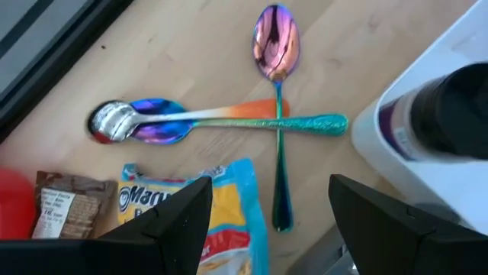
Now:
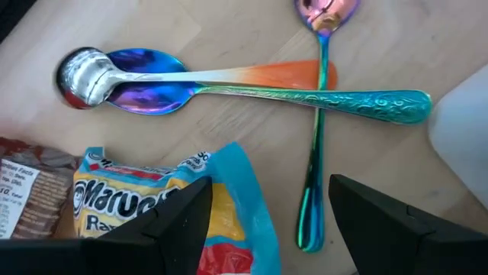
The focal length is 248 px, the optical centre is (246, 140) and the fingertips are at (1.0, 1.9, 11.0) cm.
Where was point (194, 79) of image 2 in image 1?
[192, 117]
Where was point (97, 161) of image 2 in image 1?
[133, 174]
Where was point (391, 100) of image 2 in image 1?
[323, 121]
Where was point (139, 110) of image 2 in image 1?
[153, 141]
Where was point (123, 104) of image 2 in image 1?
[141, 138]
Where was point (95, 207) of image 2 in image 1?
[140, 202]
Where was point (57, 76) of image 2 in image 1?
[88, 122]
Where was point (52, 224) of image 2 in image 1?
[88, 234]
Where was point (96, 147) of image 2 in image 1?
[130, 164]
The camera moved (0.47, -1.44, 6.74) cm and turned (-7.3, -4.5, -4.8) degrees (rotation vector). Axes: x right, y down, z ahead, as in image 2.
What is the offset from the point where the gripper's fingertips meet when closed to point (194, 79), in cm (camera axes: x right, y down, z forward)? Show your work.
Match in image 1: (192, 117)
Lens distortion: small
With the camera's turn undone = (192, 117) rotated by (7.3, 4.5, 4.8) degrees = (215, 81)
Parallax in x = 215 − 194 = 21 px
Pixels from centre = 215 − 246 = -31 px
Depth = (focal length × move right − pixels from centre × move ahead) ÷ parallax = (248 × 0.47 − (-31) × 6.74) ÷ 21 = (116.56 − (-208.94)) ÷ 21 = 325.5 ÷ 21 = 15.5 cm
Right of the camera = (x − centre x) × depth ÷ focal length = (194 − 246) × 15.5 ÷ 248 = -3.2 cm
Down from the camera = (y − centre y) × depth ÷ focal length = (79 − 140) × 15.5 ÷ 248 = -3.8 cm
Offset = (right, down, depth) − fingertips = (-3.2, -3.8, 15.5) − (1.0, 1.9, 11.0) = (-4.2, -5.7, 4.5) cm
Between the fingers? no
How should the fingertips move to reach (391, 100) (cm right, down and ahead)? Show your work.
Match in image 1: (323, 121)
Lens distortion: small
With the camera's turn undone = (323, 121) rotated by (7.3, 4.5, 4.8) degrees = (349, 95)
Parallax in x = 349 − 391 = -42 px
Pixels from centre = 349 − 246 = 103 px
Depth = (focal length × move right − pixels from centre × move ahead) ÷ parallax = (248 × 0.47 − 103 × 6.74) ÷ (-42) = (116.56 − 694.22) ÷ (-42) = -577.66 ÷ (-42) = 13.8 cm
Right of the camera = (x − centre x) × depth ÷ focal length = (391 − 246) × 13.8 ÷ 248 = 8.1 cm
Down from the camera = (y − centre y) × depth ÷ focal length = (100 − 140) × 13.8 ÷ 248 = -2.2 cm
Offset = (right, down, depth) − fingertips = (8.1, -2.2, 13.8) − (1.0, 1.9, 11.0) = (7.1, -4.1, 2.8) cm
Between the fingers? no
